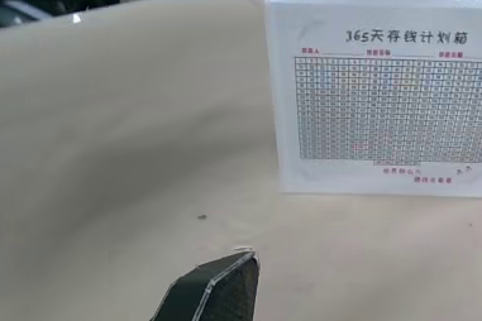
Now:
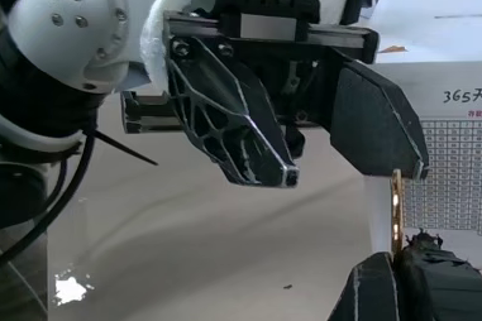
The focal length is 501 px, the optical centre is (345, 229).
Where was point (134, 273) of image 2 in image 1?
[40, 211]
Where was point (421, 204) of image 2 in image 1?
[326, 135]
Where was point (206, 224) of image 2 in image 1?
[113, 163]
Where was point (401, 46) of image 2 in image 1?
out of view
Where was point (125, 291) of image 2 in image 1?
[33, 227]
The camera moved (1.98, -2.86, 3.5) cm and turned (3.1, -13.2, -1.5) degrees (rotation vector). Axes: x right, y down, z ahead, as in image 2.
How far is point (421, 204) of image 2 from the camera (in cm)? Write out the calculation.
Match in image 1: (326, 135)
Lens distortion: small
With the camera's turn undone = (326, 135) rotated by (-3.1, 13.2, 1.5) degrees = (444, 163)
Shift in y = 163 - 204 = -41 px
Pixels from centre = 163 - 229 = -66 px
Depth = (focal length * move down - pixels from centre * move ahead) / shift = (501 * (-2.86) - (-66) * 3.5) / (-41) = (-1432.86 - (-231)) / (-41) = -1201.86 / (-41) = 29.3 cm
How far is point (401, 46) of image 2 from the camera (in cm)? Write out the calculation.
Match in image 1: out of view, so can't triangulate
Estimated depth ≈ 25.3 cm
